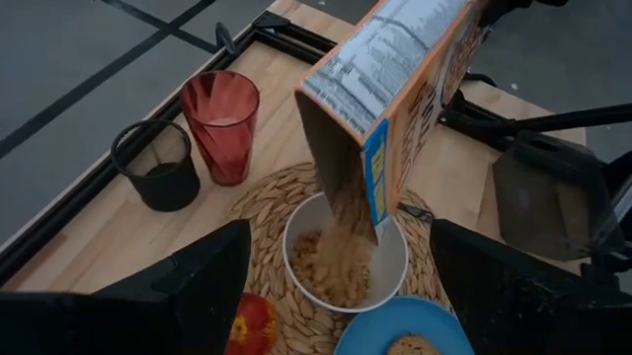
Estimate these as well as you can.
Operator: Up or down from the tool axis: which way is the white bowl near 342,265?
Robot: down
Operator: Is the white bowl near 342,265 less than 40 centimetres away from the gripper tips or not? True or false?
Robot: true
